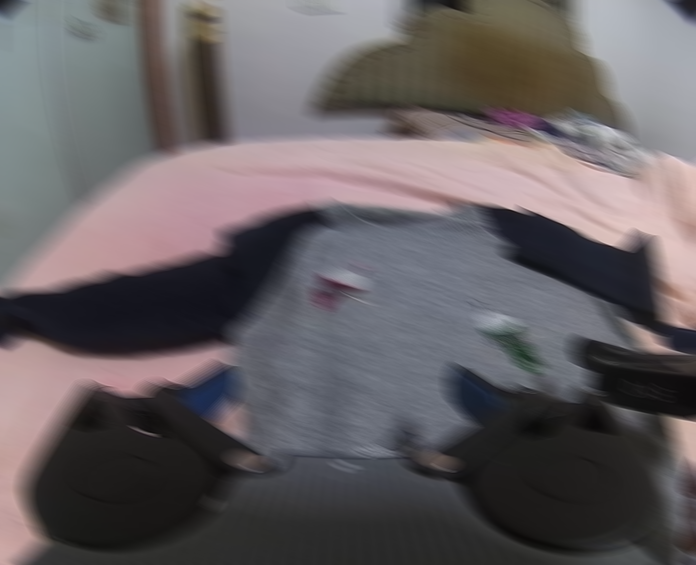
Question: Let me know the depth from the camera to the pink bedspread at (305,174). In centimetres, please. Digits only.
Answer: 44.9

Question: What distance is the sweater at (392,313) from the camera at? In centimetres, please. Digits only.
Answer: 21.0

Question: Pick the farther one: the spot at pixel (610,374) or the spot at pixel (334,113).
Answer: spot at pixel (334,113)

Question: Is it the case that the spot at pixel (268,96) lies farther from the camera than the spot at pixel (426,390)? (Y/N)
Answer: Y

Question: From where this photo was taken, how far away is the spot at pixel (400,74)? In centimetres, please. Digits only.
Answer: 118.0

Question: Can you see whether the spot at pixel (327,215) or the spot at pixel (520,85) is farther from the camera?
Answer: spot at pixel (520,85)

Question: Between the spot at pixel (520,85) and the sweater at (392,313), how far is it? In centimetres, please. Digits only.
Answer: 165.2

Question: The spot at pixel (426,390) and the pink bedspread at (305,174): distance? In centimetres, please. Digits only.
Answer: 37.3

